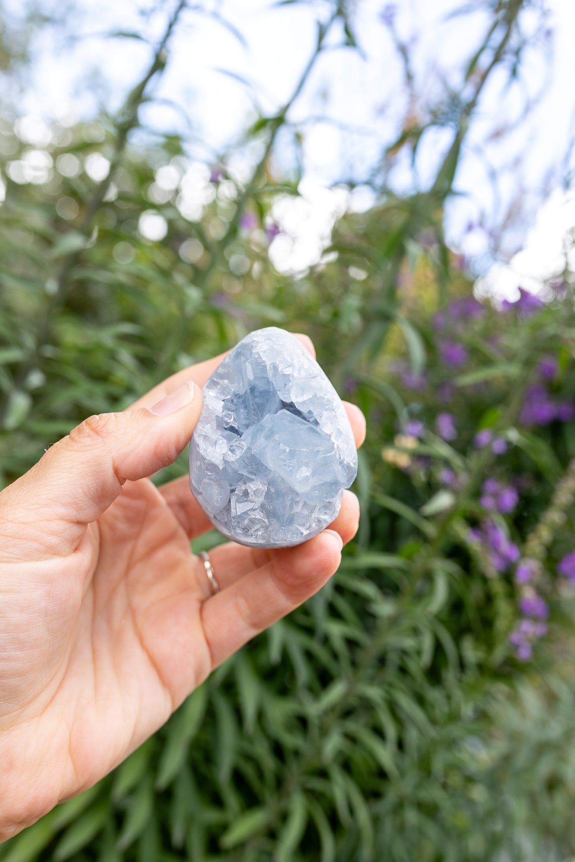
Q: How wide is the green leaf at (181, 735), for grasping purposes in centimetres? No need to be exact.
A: Best guess: 2 cm.
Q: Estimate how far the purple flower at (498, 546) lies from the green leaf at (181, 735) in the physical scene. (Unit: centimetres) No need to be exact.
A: About 29 cm, straight-line.
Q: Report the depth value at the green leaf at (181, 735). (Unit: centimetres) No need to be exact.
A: 48 cm.
